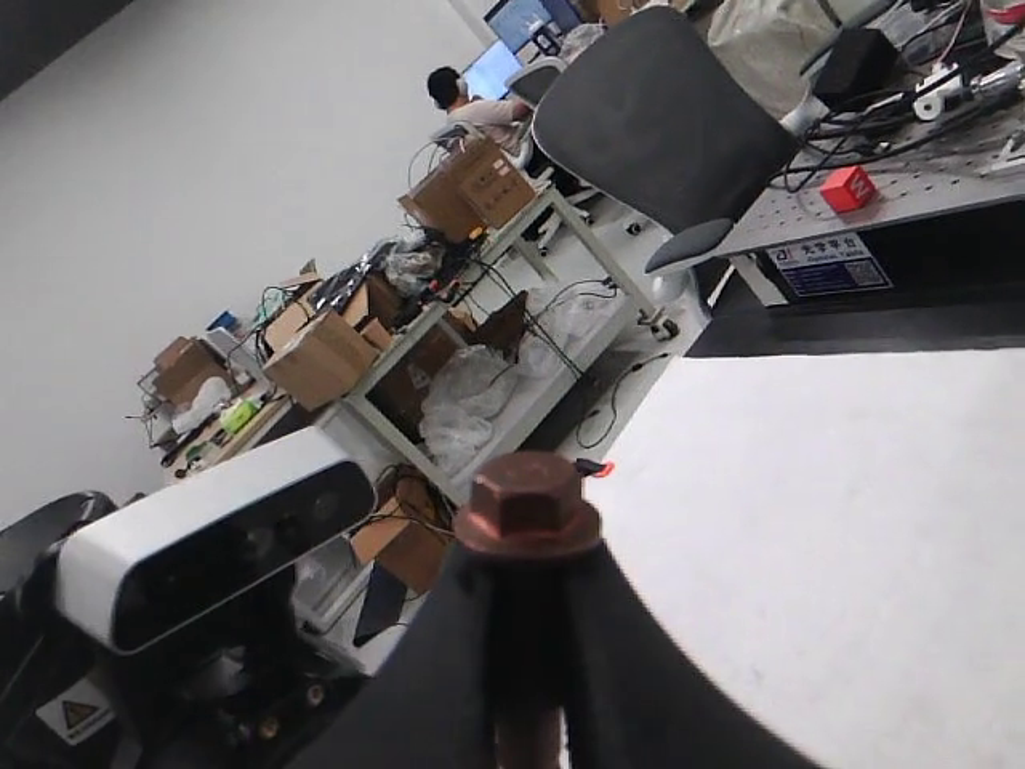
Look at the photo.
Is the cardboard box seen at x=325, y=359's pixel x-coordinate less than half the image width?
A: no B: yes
B

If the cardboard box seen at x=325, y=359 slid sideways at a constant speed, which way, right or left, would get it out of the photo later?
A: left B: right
B

